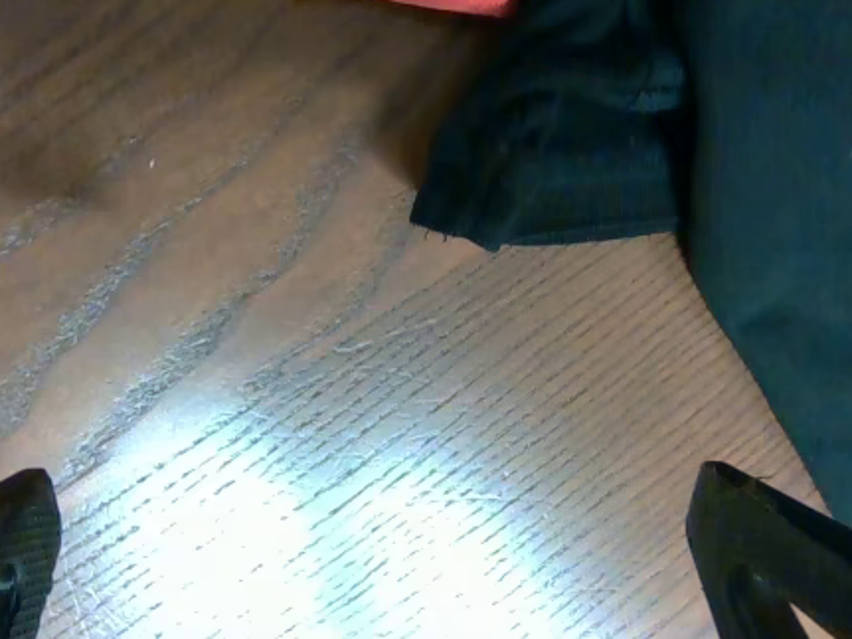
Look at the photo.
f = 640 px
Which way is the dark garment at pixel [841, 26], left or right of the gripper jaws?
Right

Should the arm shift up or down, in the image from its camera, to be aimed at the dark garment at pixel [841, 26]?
Up

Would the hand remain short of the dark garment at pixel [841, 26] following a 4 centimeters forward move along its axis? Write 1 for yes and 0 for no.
1

